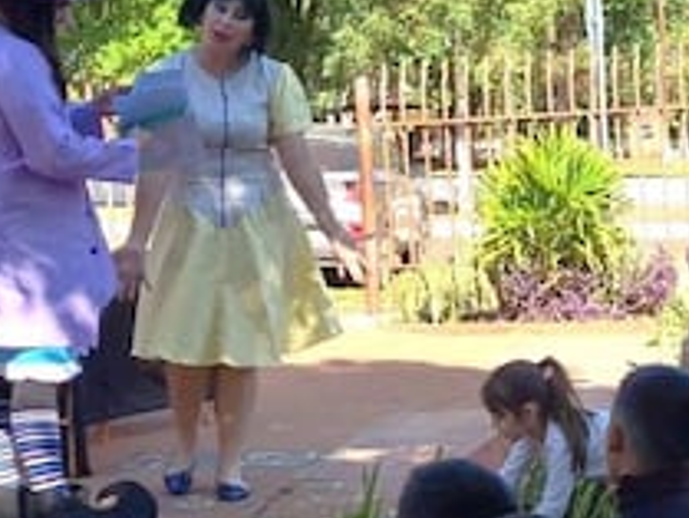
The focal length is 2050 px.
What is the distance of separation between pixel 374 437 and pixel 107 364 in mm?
1003

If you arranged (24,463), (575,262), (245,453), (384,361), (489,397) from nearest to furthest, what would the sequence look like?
(489,397) → (24,463) → (245,453) → (384,361) → (575,262)

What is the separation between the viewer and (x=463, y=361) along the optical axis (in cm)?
1001

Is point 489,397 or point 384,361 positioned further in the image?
point 384,361

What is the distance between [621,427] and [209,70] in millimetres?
2935

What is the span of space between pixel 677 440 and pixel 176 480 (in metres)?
3.17

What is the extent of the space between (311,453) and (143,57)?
27.0 m

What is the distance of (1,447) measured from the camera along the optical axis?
5.85m

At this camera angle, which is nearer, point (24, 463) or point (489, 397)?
point (489, 397)

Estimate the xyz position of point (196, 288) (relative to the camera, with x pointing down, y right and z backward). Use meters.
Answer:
(0.09, -0.44, -6.13)

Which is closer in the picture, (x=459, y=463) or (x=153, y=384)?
(x=459, y=463)

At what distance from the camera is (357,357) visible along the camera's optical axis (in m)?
10.4

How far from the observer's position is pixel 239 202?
618 centimetres

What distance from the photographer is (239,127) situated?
6.13 meters

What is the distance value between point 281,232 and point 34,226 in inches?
30.7

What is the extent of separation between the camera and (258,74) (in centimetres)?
619

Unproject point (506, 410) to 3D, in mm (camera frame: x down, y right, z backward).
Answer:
(345, 368, -4661)

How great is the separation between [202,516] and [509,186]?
6.35 m

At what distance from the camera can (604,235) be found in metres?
12.0

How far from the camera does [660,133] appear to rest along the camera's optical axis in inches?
497

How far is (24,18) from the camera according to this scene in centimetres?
583

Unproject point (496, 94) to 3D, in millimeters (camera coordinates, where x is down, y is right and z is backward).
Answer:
(-1222, 1126, -15196)

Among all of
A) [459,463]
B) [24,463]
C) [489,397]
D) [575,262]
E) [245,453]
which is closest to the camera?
[459,463]
